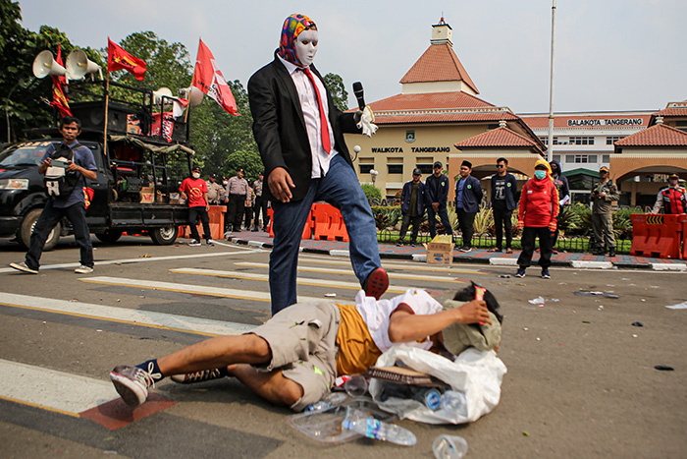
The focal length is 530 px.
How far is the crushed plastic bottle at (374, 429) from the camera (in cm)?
250.0
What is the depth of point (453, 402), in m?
2.588
